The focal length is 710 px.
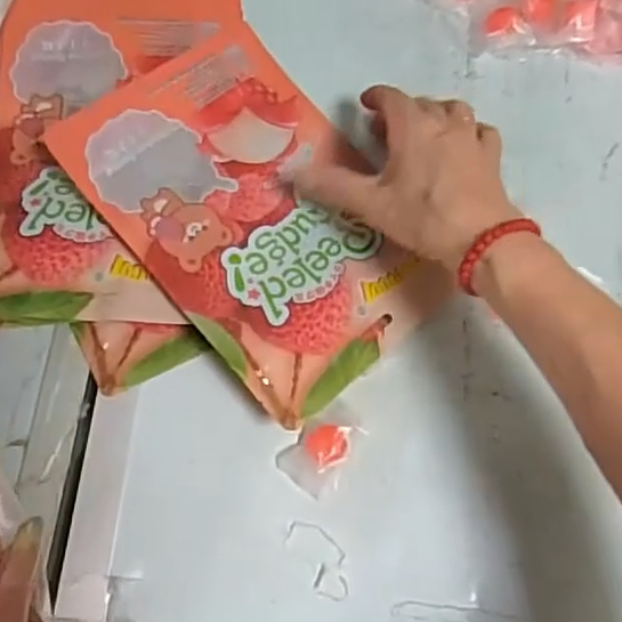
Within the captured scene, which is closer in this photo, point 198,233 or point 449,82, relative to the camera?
point 198,233

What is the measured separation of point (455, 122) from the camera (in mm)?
416

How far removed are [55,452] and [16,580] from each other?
0.173 meters

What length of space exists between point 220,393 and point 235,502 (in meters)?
0.059

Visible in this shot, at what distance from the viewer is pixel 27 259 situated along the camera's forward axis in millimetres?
392

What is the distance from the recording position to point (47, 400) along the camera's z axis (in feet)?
1.300

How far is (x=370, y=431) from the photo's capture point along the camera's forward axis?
40.0cm

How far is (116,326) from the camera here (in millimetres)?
407

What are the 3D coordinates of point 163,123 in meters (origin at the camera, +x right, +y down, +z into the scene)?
(-0.090, -0.114, 0.423)

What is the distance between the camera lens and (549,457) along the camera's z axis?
40.9 centimetres

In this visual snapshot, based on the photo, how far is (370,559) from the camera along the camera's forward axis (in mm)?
381

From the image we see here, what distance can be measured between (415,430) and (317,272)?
104 mm

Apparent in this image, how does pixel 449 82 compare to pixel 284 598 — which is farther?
pixel 449 82

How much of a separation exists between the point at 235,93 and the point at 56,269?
0.522ft

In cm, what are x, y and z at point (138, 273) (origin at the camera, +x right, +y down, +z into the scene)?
(-9.8, -2.1, 39.6)

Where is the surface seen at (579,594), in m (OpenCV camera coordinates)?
(0.138, 0.146, 0.393)

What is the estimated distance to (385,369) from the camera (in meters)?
0.408

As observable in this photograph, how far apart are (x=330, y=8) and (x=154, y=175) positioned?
191 mm

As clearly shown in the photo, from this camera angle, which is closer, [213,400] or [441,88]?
[213,400]

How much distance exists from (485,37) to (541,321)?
0.254 m

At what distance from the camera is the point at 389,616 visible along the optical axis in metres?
0.374

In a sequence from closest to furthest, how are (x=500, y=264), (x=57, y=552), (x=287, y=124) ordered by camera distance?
(x=500, y=264)
(x=57, y=552)
(x=287, y=124)

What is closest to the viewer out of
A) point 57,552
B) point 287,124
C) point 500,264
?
point 500,264
